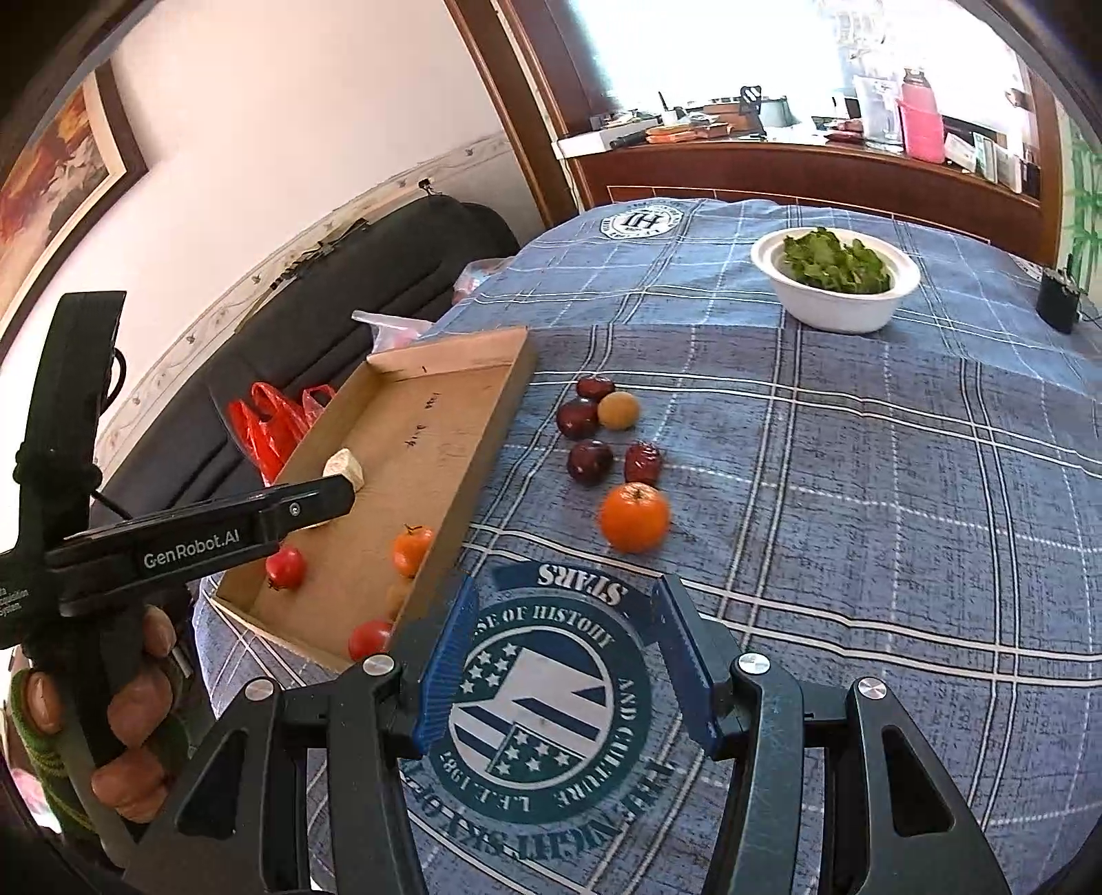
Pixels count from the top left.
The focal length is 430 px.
### Could you tell me whether the orange at (633,517) would fit into a gap 5.3 cm wide?
Yes

### Please compute the straight-line distance between the orange at (633,517) and the small red tomato at (369,638). (Unit: centimeters) A rough figure will do.
About 15 cm

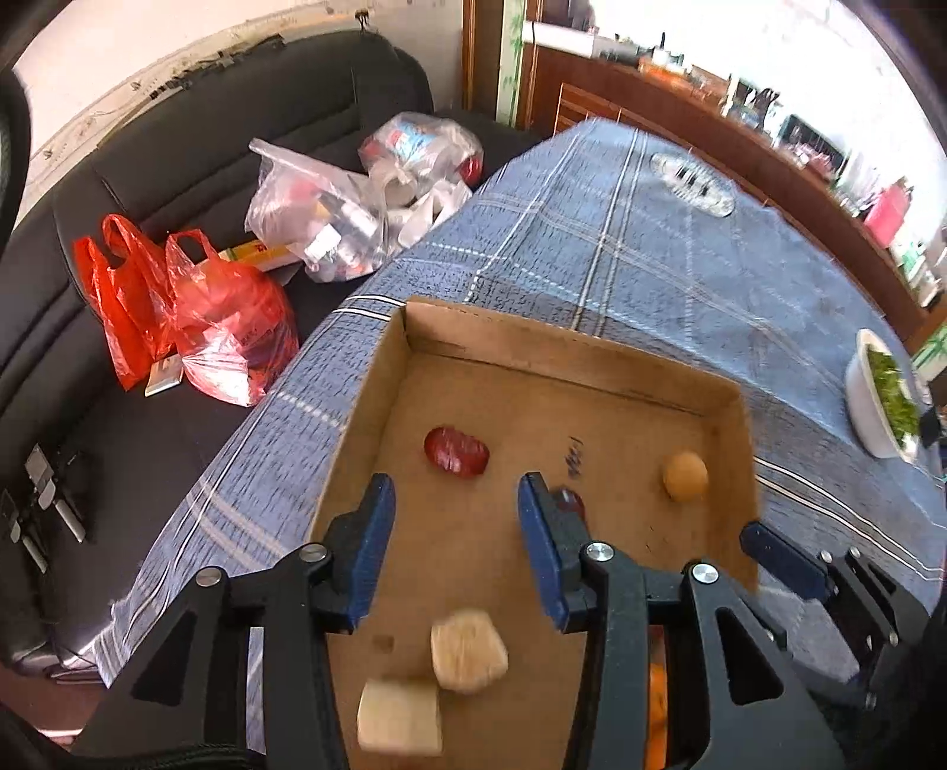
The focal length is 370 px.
### Please compute the straight-line distance between the cardboard tray at (557,402) and the red date at (451,450). (Unit: centimeters) A rough figure will do.
About 7 cm

